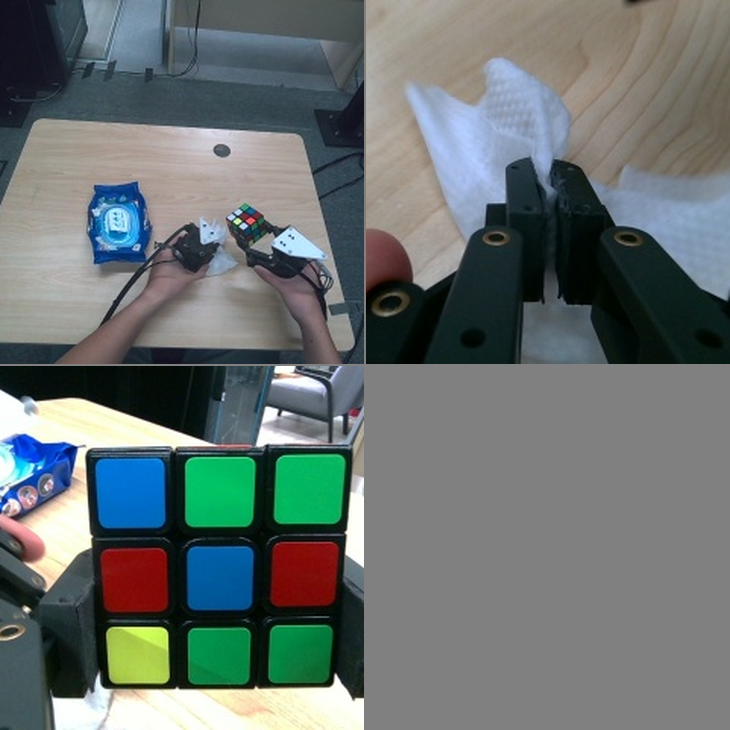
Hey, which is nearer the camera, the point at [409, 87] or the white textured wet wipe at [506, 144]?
white textured wet wipe at [506, 144]
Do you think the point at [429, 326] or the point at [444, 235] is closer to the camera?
point at [429, 326]
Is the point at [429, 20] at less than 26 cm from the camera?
Yes.
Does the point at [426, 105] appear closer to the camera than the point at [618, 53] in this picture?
Yes.
